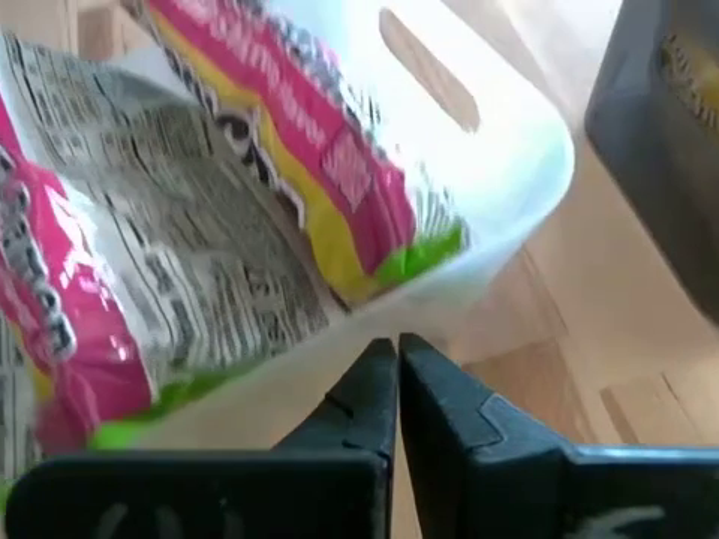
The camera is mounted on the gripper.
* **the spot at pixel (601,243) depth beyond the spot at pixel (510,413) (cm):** 13
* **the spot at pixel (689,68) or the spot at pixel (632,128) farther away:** spot at pixel (632,128)
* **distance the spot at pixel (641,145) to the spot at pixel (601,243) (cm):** 4
